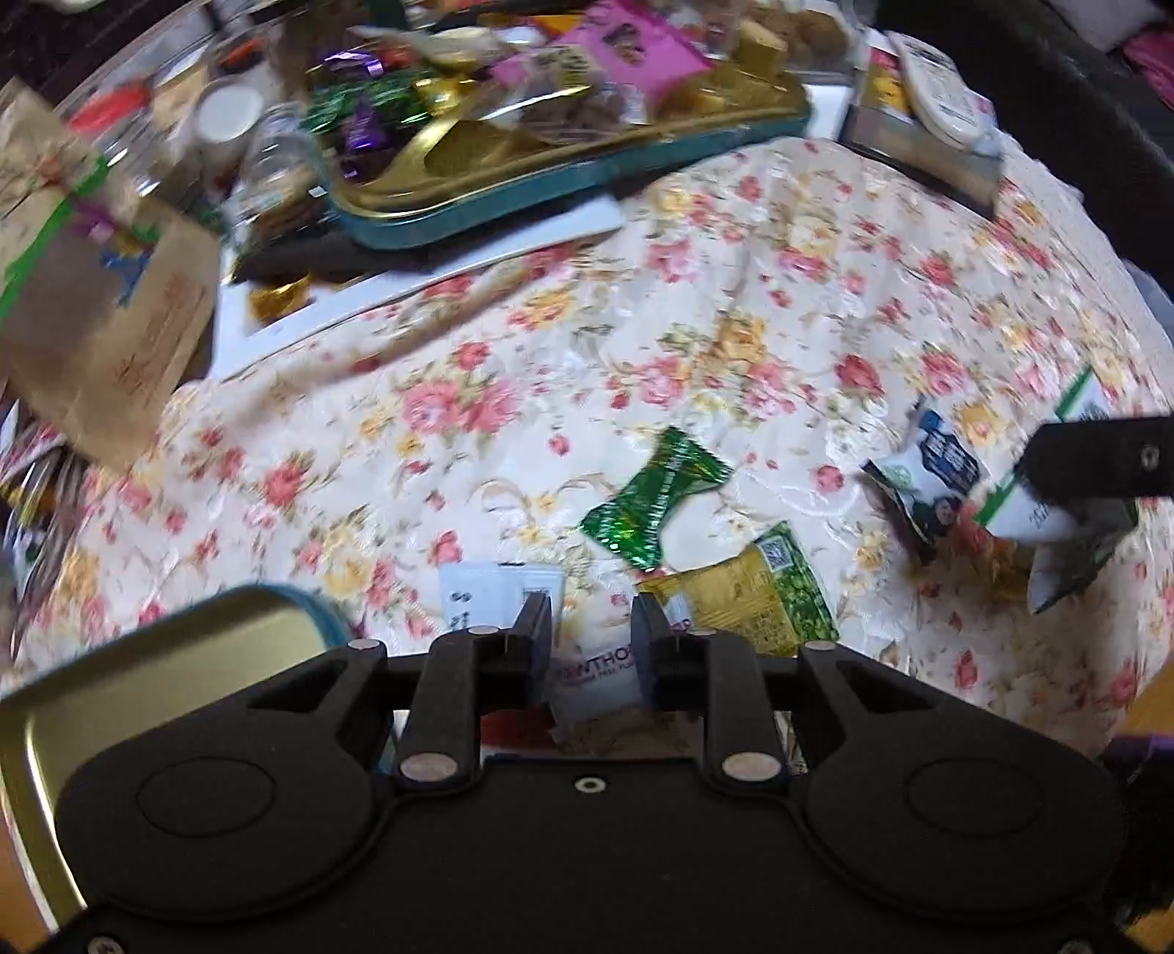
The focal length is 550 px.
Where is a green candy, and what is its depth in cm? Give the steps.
Location: (682, 468)
Edges: (613, 551), (698, 445)
Size in the image = √((698 − 613)² + (551 − 445)²) = 136 px
Actual size ≈ 5.5 cm
Depth = focal length × actual size ÷ size in the image = 550 × 5.5 ÷ 136 = 22.2 cm
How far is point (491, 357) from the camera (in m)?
0.245
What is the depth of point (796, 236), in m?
0.257
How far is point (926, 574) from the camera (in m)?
0.199
